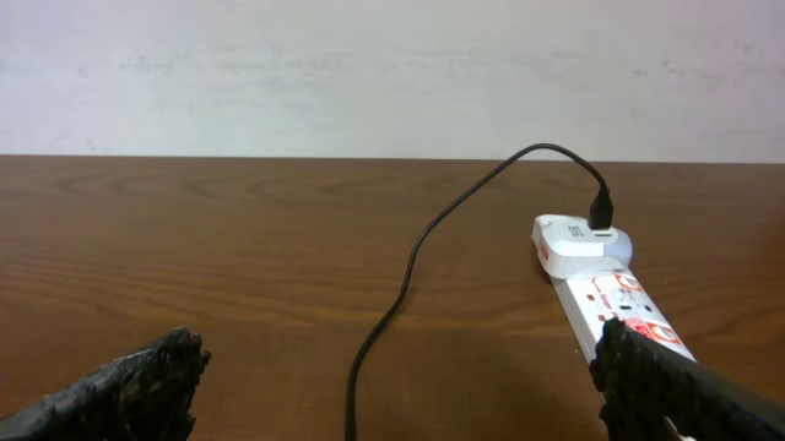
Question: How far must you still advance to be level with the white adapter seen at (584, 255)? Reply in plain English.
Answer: The white adapter seen at (584, 255): 208 mm.

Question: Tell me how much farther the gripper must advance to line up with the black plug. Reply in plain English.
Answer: 230 mm ahead.

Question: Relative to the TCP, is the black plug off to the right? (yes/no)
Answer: Yes.

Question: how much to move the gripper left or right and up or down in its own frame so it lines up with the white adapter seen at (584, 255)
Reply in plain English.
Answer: It's 156 mm to the right and 89 mm down.

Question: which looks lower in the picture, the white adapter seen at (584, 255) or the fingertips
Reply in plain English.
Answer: The fingertips are lower in the picture.

